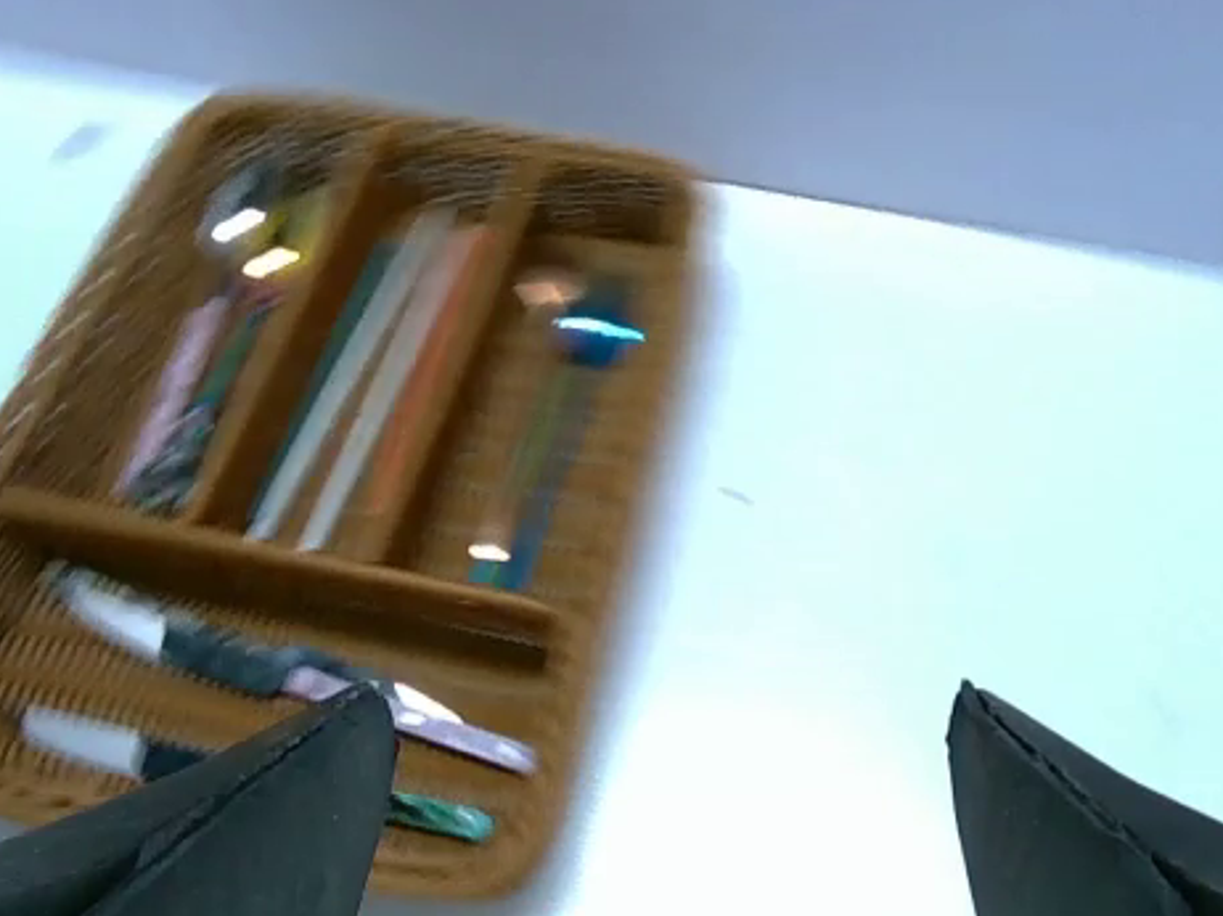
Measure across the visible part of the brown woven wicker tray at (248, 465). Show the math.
True span ≈ 30.2 cm
Opposite edges: (5, 405), (624, 560)
Apparent span = √((624 - 5)² + (560 - 405)²) = 638 px
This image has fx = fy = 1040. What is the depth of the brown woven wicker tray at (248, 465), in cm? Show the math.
Depth = focal length × true span / apparent span = 1040 × 30.2 / 638 = 49.2 cm
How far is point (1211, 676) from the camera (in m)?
0.495
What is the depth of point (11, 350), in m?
0.577
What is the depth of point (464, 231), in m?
0.595
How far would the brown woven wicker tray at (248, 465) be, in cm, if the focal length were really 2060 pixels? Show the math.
Depth = focal length × true span / apparent span = 2060 × 30.2 / 638 = 97.5 cm
